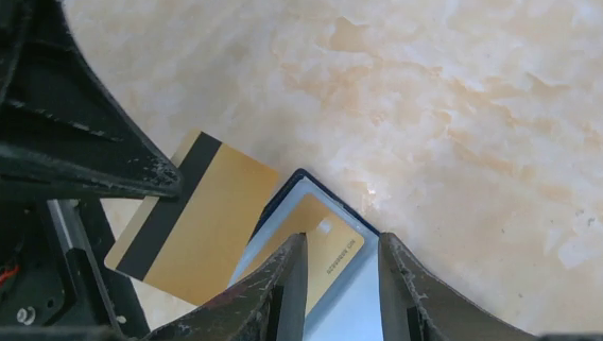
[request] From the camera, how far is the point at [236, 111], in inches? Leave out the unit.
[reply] 14.6
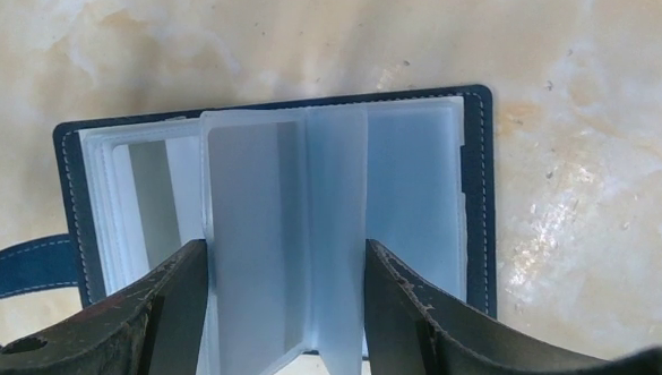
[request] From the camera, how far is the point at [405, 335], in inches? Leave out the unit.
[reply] 3.7
